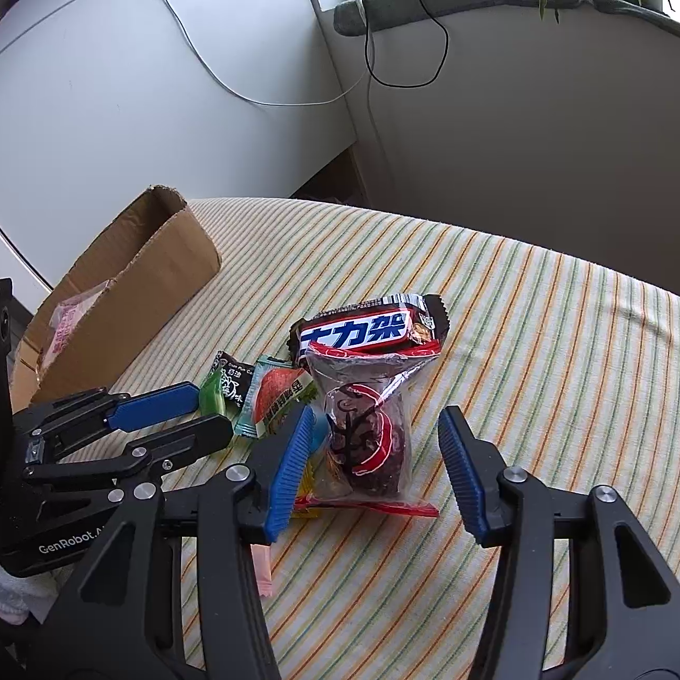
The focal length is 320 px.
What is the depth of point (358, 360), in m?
0.13
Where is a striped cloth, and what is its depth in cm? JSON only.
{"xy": [595, 376], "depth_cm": 12.2}
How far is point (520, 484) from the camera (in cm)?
6.9
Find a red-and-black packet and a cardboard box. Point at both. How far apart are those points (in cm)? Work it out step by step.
Red-and-black packet: at (397, 322), depth ~ 14.4 cm
Cardboard box: at (156, 256), depth ~ 18.3 cm
Offset in the image plane ~ 16.7 cm
Depth offset = 18.3 - 14.4 = 3.9 cm
Straight-line distance = sqrt(offset in the image plane**2 + depth offset**2) = sqrt(16.7**2 + 3.9**2) = 17.1 cm
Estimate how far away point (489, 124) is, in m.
0.43
